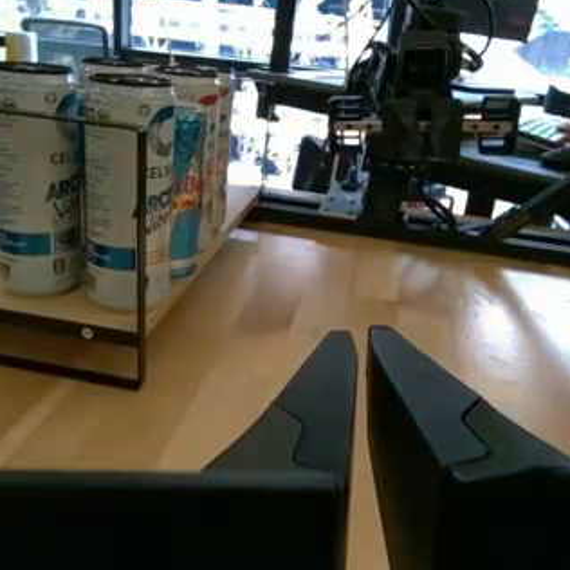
The can at <128, 98> has a width of 5.3 centimeters.
A ruler laid along the can at <128, 98> would read about 15.2 centimeters.
Ranking the can at <128, 98> and the pale canned beverage at <188, 110> by depth, the farther comes out as the pale canned beverage.
The real-world distance between the can at <128, 98> and the pale canned beverage at <188, 110> is approximately 6.3 centimeters.
